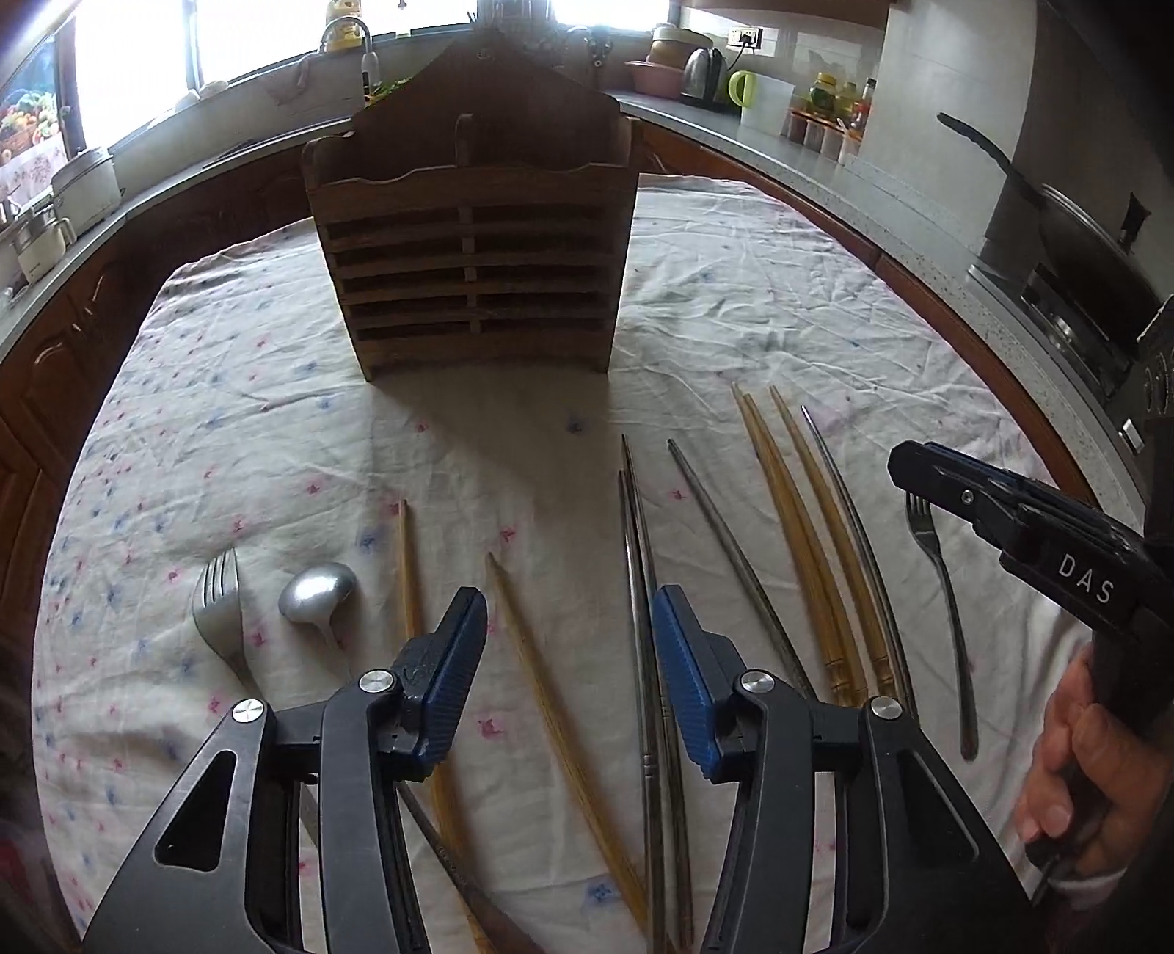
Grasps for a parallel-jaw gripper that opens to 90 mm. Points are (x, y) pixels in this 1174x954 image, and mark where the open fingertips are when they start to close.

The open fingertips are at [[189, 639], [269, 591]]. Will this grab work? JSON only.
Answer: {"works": true}

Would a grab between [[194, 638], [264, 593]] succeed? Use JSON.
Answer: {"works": true}

